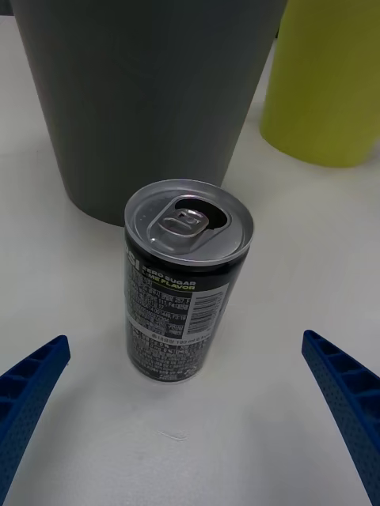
> I'm wondering whether the can is less wide than 3 centimetres. Yes or no?
No.
> Give me the depth of the can.
11 centimetres.
